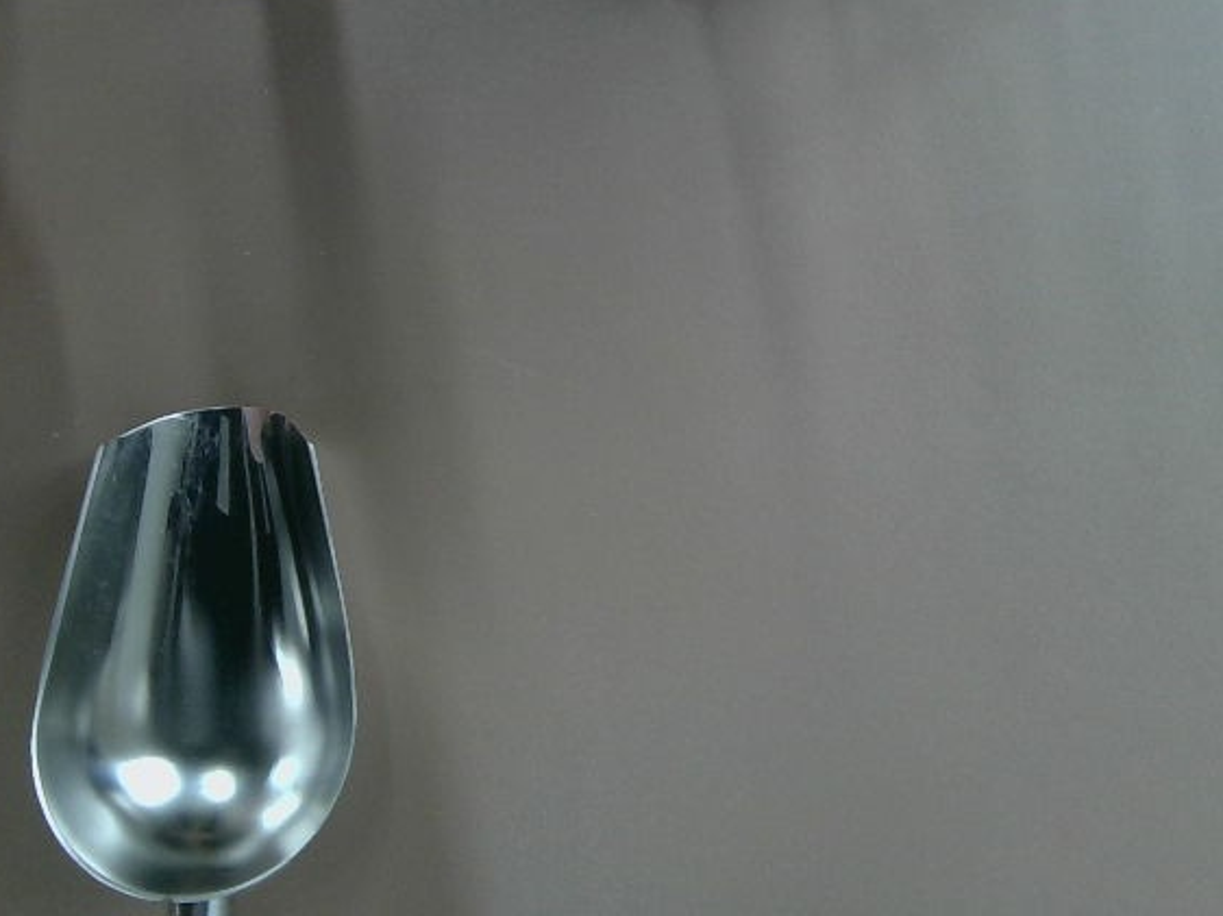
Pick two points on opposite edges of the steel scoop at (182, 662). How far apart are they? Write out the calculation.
Actual size ≈ 9.4 cm
Edges: (44, 662), (351, 662)
Apparent size = 351 - 44 = 307 px
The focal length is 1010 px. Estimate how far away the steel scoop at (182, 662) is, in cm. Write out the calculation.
Depth = focal length · actual size / apparent size = 1010 · 9.4 / 307 = 30.9 cm
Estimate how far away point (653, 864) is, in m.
0.347
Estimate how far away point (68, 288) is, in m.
0.349
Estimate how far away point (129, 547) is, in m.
0.324
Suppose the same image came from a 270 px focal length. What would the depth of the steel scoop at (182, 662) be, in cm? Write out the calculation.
Depth = focal length · actual size / apparent size = 270 · 9.4 / 307 = 8.3 cm
